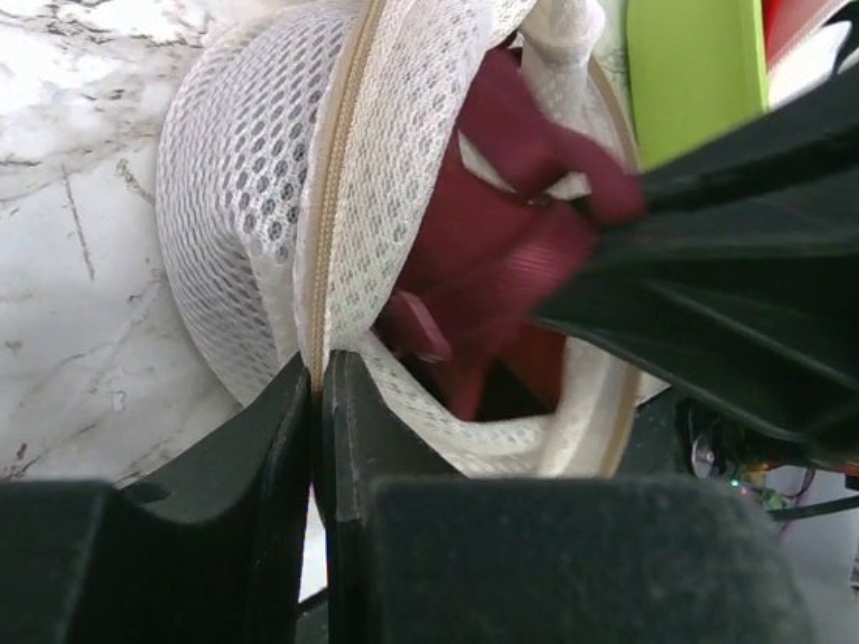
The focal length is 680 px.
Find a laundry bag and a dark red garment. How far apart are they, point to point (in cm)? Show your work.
Laundry bag: at (308, 134), depth ≈ 12.7 cm
Dark red garment: at (501, 246), depth ≈ 13.0 cm
Difference across the image ≈ 4.3 cm
Depth difference = 13.0 - 12.7 = 0.3 cm
Total distance = √(difference across the image² + depth difference²) = √(4.3² + 0.3²) = 4.3 cm
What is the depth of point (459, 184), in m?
0.133
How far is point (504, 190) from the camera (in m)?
0.136
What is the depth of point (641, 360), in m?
0.151
